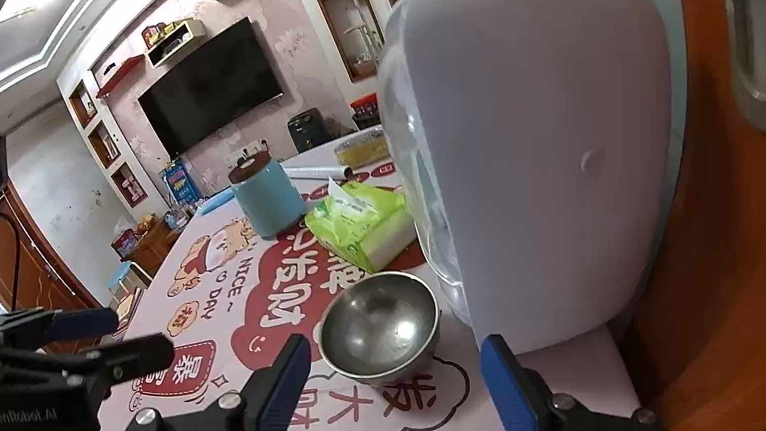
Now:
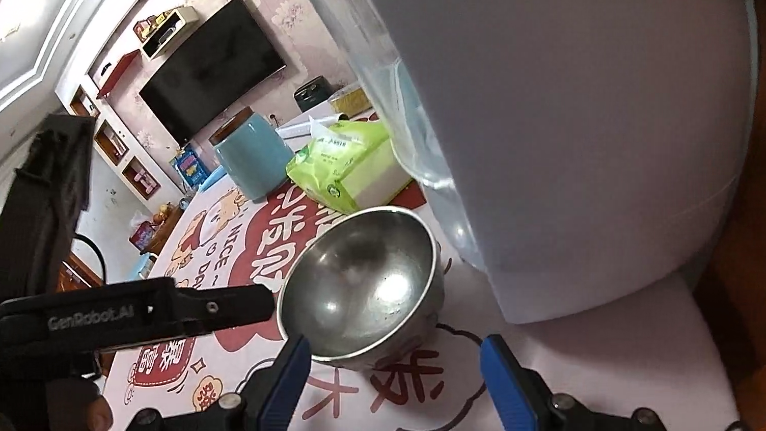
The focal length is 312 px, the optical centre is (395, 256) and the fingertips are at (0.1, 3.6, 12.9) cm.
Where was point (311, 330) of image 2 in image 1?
[344, 357]
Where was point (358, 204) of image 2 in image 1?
[370, 261]
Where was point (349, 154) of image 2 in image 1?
[366, 219]
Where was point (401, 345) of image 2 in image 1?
[410, 371]
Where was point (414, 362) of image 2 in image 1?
[415, 382]
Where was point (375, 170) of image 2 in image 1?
[386, 235]
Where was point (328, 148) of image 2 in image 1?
[347, 211]
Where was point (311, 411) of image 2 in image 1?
[336, 417]
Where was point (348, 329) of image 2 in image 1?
[370, 358]
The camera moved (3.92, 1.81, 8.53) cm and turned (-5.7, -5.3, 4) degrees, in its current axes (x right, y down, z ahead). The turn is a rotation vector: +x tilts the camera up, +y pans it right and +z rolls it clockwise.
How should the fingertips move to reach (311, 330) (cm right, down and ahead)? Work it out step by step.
Same point in image 1: (344, 357)
Lens distortion: small
Corrected for the turn = (344, 357) rotated by (5.7, 5.3, -4) degrees = (380, 325)
Parallax in x = 380 − 311 = 69 px
Pixels from centre = 380 − 395 = -15 px
Depth = (focal length × move right − pixels from centre × move ahead) ÷ parallax = (312 × 3.92 − (-15) × 8.53) ÷ 69 = (1223.04 − (-127.95)) ÷ 69 = 1350.99 ÷ 69 = 19.6 cm
Right of the camera ≈ -5.5 cm
Down from the camera ≈ 4.9 cm
From the fingertips = (right, down, depth) − fingertips = (-5.5, 4.9, 19.6) − (0.1, 3.6, 12.9) = (-5.6, 1.3, 6.7) cm
Between the fingers? no
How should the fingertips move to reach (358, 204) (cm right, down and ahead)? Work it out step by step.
Same point in image 1: (370, 261)
Lens distortion: small
Corrected for the turn = (370, 261) rotated by (5.7, 5.3, -4) degrees = (398, 231)
Parallax in x = 398 − 358 = 40 px
Pixels from centre = 398 − 395 = 3 px
Depth = (focal length × move right − pixels from centre × move ahead) ÷ parallax = (312 × 3.92 − 3 × 8.53) ÷ 40 = (1223.04 − 25.59) ÷ 40 = 1197.45 ÷ 40 = 29.9 cm
Right of the camera = (x − centre x) × depth ÷ focal length = (358 − 395) × 29.9 ÷ 312 = -3.5 cm
Down from the camera = (y − centre y) × depth ÷ focal length = (204 − 256) × 29.9 ÷ 312 = -5.0 cm
From the fingertips = (right, down, depth) − fingertips = (-3.5, -5.0, 29.9) − (0.1, 3.6, 12.9) = (-3.6, -8.6, 17.0) cm
Between the fingers? no
